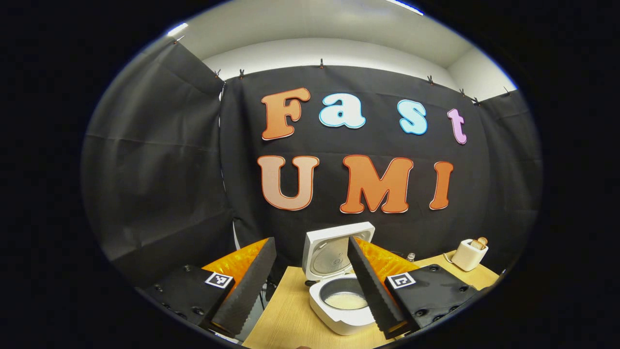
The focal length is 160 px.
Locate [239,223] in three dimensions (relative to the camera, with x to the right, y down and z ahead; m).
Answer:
(-0.423, 0.323, 0.829)

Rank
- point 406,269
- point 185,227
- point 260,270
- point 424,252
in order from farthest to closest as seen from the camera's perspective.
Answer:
1. point 424,252
2. point 185,227
3. point 260,270
4. point 406,269

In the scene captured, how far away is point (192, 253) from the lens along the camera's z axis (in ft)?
1.399

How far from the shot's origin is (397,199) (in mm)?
656

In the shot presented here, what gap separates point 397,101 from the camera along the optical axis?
25.15 inches

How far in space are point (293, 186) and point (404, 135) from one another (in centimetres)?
63.8

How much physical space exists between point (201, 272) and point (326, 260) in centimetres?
44.2

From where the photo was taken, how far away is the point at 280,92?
758 millimetres

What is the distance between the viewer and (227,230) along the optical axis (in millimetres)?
741

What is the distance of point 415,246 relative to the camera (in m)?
0.648

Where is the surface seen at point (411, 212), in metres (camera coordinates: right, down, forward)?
(0.522, 0.209, 0.650)

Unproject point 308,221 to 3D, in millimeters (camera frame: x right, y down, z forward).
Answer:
(-3, 264, 758)

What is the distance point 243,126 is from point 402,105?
0.916 m

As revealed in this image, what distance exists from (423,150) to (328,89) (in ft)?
2.018

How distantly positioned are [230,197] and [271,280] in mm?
801

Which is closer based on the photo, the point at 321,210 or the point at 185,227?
the point at 185,227

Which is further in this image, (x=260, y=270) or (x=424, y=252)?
(x=424, y=252)

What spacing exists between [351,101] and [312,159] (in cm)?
40.3

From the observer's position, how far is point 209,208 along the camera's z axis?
0.647 meters

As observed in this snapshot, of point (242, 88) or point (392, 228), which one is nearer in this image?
point (392, 228)

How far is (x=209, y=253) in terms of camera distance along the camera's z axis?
1.788 ft

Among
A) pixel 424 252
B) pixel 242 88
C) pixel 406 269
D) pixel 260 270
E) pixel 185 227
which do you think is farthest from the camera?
pixel 242 88

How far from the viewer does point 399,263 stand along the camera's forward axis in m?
0.082
